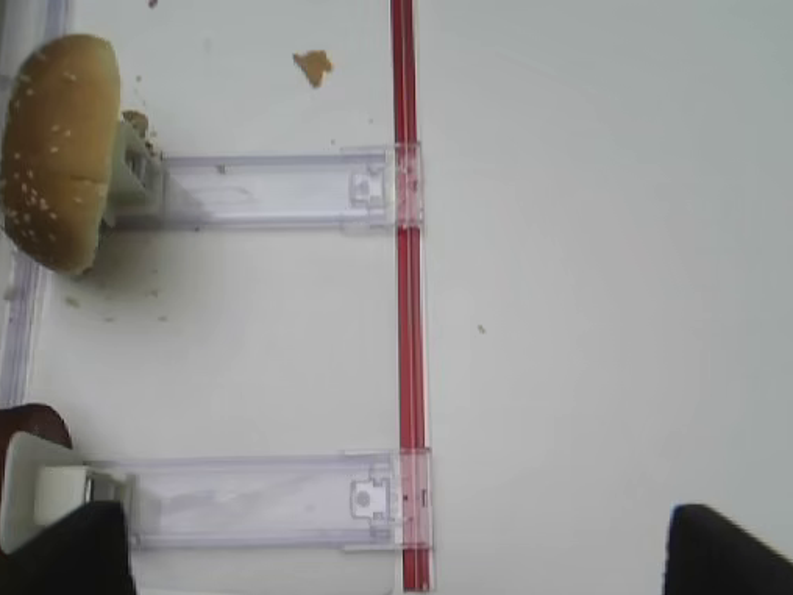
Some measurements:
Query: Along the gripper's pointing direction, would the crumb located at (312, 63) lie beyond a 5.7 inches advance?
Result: Yes
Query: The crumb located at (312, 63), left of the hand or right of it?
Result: That's left.
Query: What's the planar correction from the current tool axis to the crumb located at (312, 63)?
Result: The gripper should go 1.5 inches to the left and 2.7 inches up.
